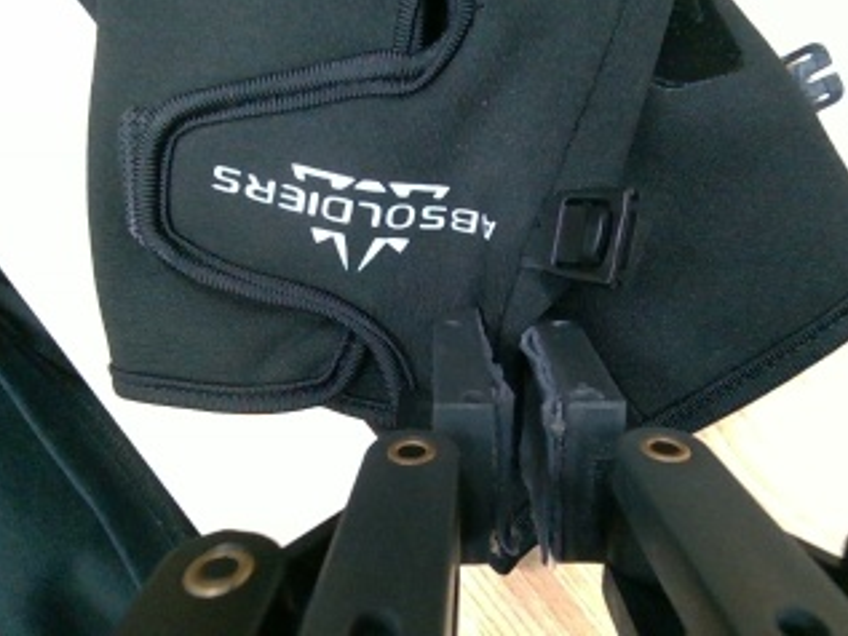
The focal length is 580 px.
- Estimate how far from the lens the small buckle near <595, 212> is.
- Approximately 0.079 m.
- Give your best guess for how wide the small buckle near <595, 212> is.
- Approximately 0.011 m.
